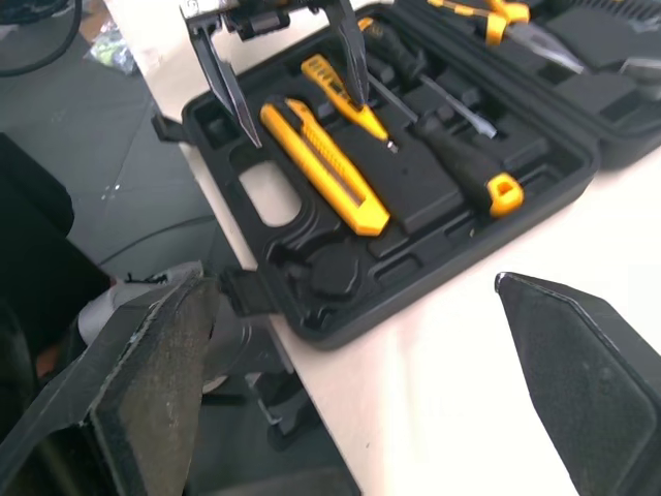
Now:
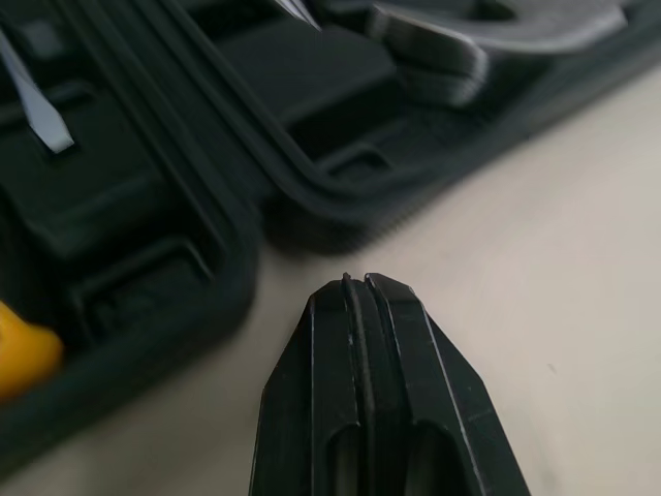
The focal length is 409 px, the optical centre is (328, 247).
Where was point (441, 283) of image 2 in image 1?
out of view
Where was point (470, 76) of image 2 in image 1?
out of view
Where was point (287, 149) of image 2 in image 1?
[601, 122]
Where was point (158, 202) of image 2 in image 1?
[544, 150]
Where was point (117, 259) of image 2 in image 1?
[527, 174]
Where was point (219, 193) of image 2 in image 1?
[576, 141]
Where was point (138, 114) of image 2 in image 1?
[528, 118]
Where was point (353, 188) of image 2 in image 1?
[635, 133]
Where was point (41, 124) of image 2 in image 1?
[484, 128]
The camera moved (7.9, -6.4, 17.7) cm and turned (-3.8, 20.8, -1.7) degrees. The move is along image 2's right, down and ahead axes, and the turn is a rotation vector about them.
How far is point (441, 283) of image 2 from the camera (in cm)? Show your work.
In image 1: out of view, so can't triangulate
Depth ≈ 11.0 cm
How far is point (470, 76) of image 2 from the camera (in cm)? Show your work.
In image 1: out of view, so can't triangulate
Depth ≈ 11.7 cm
